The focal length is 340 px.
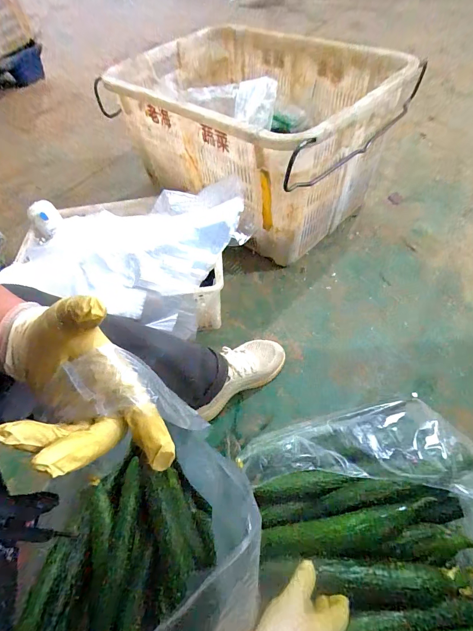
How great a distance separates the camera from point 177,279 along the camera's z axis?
26.61 inches

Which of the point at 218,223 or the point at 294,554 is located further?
the point at 218,223

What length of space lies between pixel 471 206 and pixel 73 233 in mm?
1088

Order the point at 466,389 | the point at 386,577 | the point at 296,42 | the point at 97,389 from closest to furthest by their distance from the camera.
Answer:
the point at 97,389, the point at 386,577, the point at 466,389, the point at 296,42

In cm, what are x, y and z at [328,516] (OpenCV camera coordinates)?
(13.0, 28.6, 47.1)

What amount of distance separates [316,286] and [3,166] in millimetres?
1495

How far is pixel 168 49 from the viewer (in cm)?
103.7

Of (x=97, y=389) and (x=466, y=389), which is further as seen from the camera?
(x=466, y=389)

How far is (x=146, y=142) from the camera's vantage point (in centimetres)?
96.2

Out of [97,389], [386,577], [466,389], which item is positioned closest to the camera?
[97,389]

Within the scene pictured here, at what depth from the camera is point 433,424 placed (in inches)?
18.99

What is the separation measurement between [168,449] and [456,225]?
1.061 m

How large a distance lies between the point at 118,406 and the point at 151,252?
47.5 cm

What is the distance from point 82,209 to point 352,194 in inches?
28.16

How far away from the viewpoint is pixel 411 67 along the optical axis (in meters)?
0.781

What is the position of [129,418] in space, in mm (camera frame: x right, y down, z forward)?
(-72, 70, 226)

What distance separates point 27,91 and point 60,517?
202.7cm

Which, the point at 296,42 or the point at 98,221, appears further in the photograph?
the point at 296,42

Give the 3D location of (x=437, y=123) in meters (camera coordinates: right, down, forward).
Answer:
(0.842, -0.800, 1.465)

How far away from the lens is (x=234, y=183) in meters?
0.818

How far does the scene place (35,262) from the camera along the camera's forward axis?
2.678 ft

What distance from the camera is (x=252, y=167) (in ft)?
2.415

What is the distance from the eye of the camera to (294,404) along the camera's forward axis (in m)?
0.691
